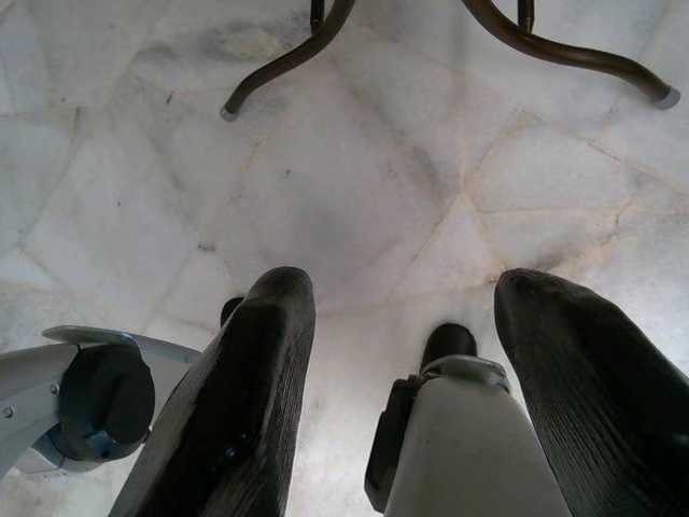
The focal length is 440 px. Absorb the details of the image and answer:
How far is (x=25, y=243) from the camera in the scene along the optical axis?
0.80 meters

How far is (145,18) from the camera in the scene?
801mm

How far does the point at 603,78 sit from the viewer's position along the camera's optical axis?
601 mm

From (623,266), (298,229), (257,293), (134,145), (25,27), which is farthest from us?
(25,27)

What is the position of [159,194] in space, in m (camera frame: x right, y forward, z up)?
(-0.314, 0.737, 0.100)

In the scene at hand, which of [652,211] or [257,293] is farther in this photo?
[652,211]

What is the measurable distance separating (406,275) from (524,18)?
0.35 metres

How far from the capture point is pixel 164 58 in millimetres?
774

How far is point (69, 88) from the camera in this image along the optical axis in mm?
826

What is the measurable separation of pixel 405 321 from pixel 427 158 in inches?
9.40

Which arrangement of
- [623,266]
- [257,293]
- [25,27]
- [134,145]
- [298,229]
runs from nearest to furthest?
[257,293], [623,266], [298,229], [134,145], [25,27]

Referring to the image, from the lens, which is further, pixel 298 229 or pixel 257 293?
pixel 298 229

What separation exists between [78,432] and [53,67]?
0.83 meters

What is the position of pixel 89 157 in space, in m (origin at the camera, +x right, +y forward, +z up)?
(-0.462, 0.786, 0.173)

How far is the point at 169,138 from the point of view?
2.447 feet

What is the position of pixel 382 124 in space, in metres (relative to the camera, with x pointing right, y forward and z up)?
(0.057, 0.662, 0.196)

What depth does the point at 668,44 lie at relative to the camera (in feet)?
1.93

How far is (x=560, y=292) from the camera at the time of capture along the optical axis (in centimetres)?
8.0

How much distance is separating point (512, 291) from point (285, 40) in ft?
2.39

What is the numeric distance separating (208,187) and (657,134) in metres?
0.66

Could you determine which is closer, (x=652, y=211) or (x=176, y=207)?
(x=652, y=211)

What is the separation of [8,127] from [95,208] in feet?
0.93

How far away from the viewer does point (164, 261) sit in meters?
0.72
